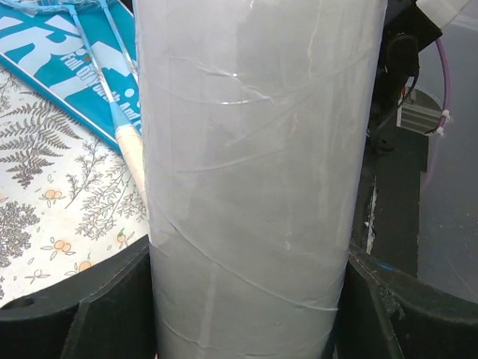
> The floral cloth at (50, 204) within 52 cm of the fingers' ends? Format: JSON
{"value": true}
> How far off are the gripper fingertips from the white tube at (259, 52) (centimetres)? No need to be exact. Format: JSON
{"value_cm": 9}
